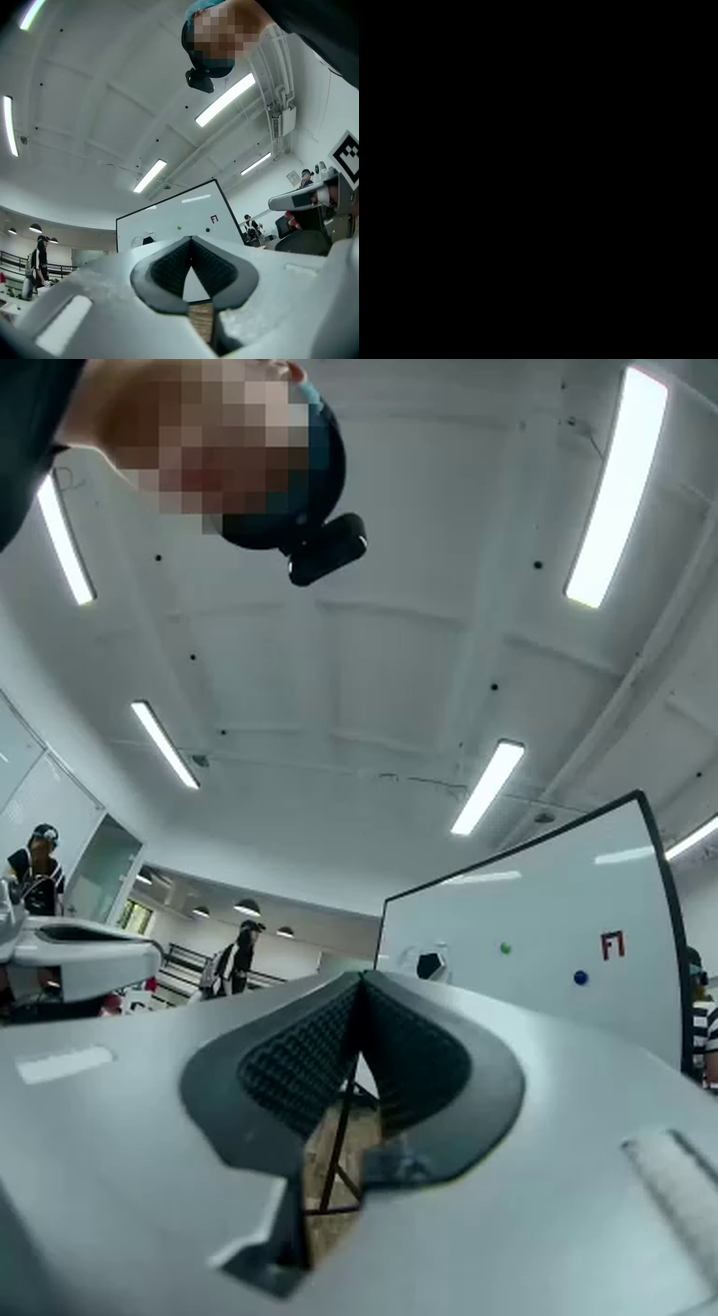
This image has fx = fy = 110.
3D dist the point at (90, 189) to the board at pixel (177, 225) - 3.5 meters
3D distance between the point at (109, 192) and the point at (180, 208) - 3.5 meters
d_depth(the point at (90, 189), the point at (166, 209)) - 1.9 meters
